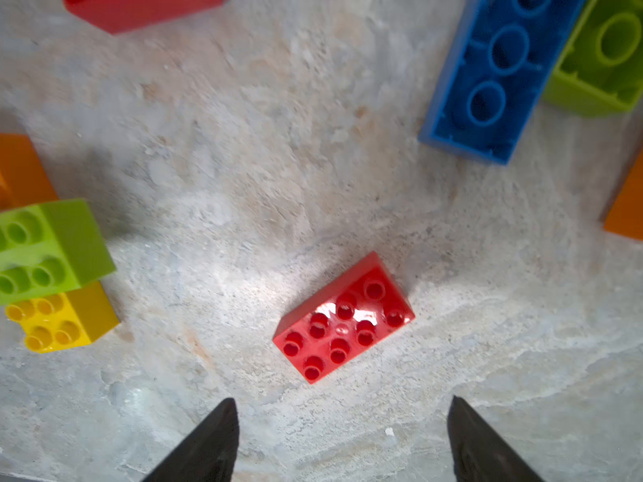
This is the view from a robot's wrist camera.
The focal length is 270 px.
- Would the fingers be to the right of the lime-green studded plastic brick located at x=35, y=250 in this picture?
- Yes
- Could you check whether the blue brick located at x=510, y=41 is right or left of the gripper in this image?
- Right
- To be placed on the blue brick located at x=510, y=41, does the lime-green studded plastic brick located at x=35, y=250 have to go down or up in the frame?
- Up
